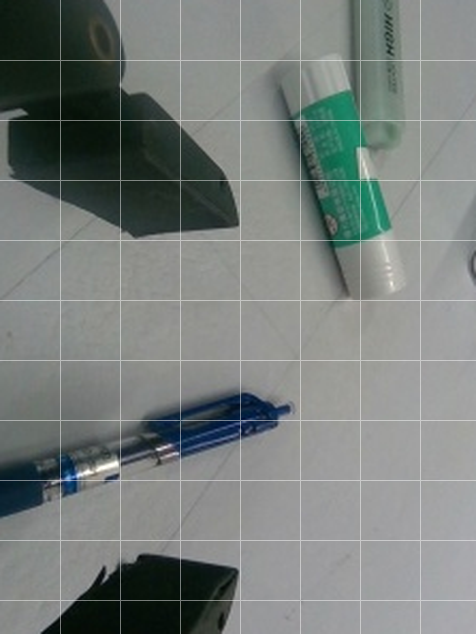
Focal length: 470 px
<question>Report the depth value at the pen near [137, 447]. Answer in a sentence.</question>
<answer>The distance from the camera to the pen near [137, 447] is 0.142 meters.</answer>
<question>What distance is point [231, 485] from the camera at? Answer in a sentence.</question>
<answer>Along the camera's viewing axis, point [231, 485] is 0.169 meters out.</answer>
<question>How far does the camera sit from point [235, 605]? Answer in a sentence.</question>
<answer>The depth at point [235, 605] is 0.167 meters.</answer>
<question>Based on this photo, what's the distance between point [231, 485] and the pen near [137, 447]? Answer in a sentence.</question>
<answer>The vector from point [231, 485] to the pen near [137, 447] has a length of 0.046 meters.</answer>
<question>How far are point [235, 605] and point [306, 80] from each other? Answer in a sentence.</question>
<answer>The direct distance between point [235, 605] and point [306, 80] works out to 0.201 meters.</answer>
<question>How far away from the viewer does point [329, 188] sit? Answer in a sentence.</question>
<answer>The image puts point [329, 188] at a depth of 0.192 meters.</answer>
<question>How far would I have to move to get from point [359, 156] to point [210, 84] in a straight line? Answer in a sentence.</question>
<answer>distance from point [359, 156] to point [210, 84] is roughly 0.063 meters</answer>
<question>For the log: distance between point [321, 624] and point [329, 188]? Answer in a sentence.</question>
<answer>The distance of point [321, 624] from point [329, 188] is about 0.186 meters.</answer>
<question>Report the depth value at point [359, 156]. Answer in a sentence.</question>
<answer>The distance from the camera to point [359, 156] comes out to 0.187 meters.</answer>
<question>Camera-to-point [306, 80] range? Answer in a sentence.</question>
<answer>Point [306, 80] is at a depth of 0.183 meters.</answer>
